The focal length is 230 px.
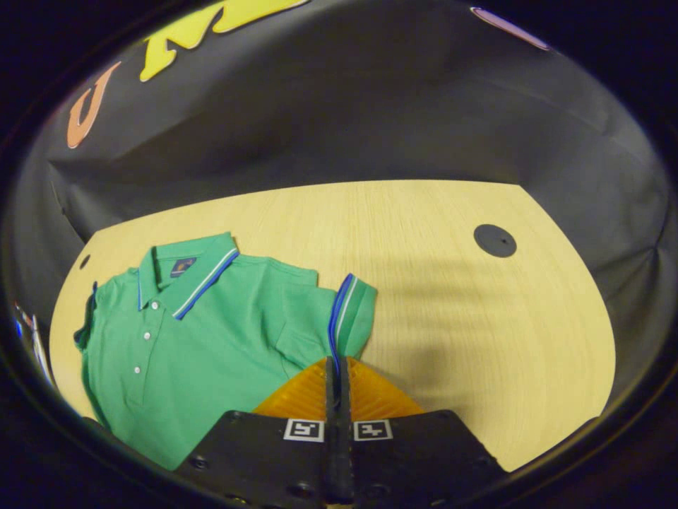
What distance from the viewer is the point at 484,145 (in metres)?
0.26

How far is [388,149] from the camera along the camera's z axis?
0.29 meters

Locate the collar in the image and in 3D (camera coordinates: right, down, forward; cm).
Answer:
[186,268], at (-18.7, 1.9, 23.1)

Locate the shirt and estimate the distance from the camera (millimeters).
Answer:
[203,338], 168 millimeters

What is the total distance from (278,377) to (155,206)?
20.90 inches

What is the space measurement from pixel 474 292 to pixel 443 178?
0.766ft

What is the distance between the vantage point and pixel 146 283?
8.33 inches

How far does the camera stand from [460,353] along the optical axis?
137mm

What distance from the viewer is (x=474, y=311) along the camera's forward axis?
0.527 feet

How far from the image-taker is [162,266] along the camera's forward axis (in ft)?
0.79

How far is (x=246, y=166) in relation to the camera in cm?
33.1

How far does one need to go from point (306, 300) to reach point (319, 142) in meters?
0.25

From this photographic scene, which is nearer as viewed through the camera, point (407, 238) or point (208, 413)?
point (208, 413)

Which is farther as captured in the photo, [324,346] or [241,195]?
[241,195]

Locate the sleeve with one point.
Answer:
[348, 312]

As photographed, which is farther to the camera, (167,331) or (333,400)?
(167,331)

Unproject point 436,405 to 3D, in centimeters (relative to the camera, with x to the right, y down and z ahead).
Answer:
(6.8, 11.8, 11.3)

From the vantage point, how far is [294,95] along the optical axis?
0.746 ft

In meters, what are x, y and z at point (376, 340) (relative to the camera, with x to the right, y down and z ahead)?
(0.028, 0.073, 0.156)

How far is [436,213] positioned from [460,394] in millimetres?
224
